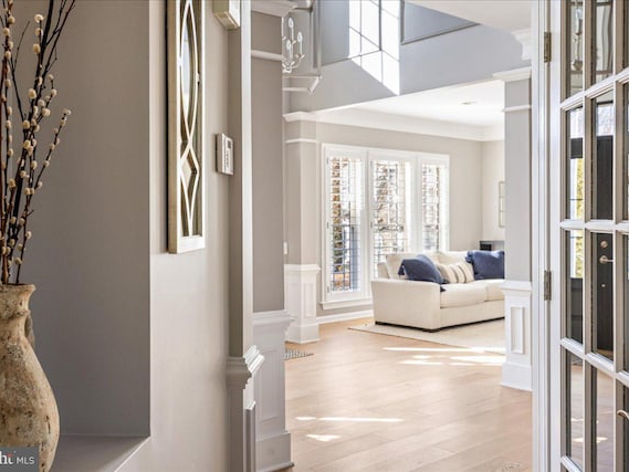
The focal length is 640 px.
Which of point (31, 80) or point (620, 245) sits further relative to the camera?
point (620, 245)

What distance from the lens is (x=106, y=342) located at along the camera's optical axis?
3.95ft

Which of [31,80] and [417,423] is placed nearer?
[31,80]

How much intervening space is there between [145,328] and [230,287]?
29.0 inches

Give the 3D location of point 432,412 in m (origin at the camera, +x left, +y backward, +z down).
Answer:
(-0.80, -4.31, 1.19)

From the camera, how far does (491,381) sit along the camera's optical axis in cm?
517

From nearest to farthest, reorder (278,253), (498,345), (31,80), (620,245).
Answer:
(31,80) → (620,245) → (278,253) → (498,345)

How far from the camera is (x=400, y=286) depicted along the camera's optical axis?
7.62 metres

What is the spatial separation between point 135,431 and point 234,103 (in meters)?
1.08

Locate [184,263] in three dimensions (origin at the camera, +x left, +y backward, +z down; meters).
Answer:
(0.29, -1.44, 0.06)

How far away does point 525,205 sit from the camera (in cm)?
503

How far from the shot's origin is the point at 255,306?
10.7 ft

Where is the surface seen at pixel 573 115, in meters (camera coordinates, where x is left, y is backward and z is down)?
(-0.78, -1.92, -0.36)

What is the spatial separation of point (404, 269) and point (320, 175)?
1.61 metres

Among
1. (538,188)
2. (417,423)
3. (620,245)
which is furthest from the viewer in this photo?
(417,423)

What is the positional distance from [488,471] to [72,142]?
2827 millimetres

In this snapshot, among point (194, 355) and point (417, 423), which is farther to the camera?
point (417, 423)

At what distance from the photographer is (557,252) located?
6.64 ft

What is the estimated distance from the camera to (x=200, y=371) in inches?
63.0

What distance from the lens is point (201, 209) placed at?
1.55m

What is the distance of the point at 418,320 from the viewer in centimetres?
745

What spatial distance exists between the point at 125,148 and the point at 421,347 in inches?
224

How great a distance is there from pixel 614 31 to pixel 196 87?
1.02 metres
